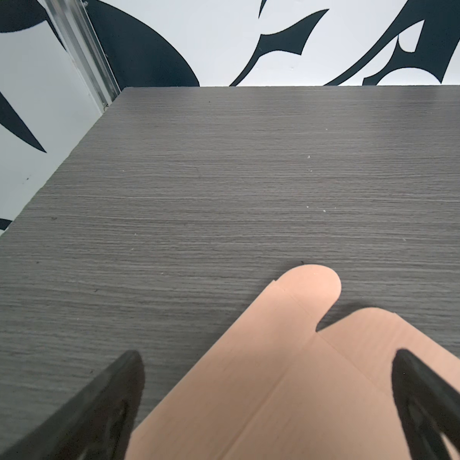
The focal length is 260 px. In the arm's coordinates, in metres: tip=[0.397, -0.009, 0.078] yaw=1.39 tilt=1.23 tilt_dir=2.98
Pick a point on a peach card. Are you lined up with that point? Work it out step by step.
Peach card: at (285, 378)
Spot straight below the gripper: (267, 407)
Error right in the image: about 0.011 m
Error up in the image: about 0.013 m
Image right, in the arm's axes = (cos(yaw), sin(yaw)) = (cos(1.39), sin(1.39)) = (0.180, 0.984)
Image up, in the arm's axes = (-sin(yaw), cos(yaw)) = (-0.984, 0.180)
Move = error right * image right + error up * image up = 0.011 * (0.180, 0.984) + 0.013 * (-0.984, 0.180) = (-0.011, 0.013) m
Target = tip + move = (0.397, -0.009) + (-0.011, 0.013) = (0.386, 0.004) m
Distance to move = sqrt((-0.011)^2 + 0.013^2) = 0.017 m
Lined up (within 0.02 m)? 0.017 < 0.02, so yes
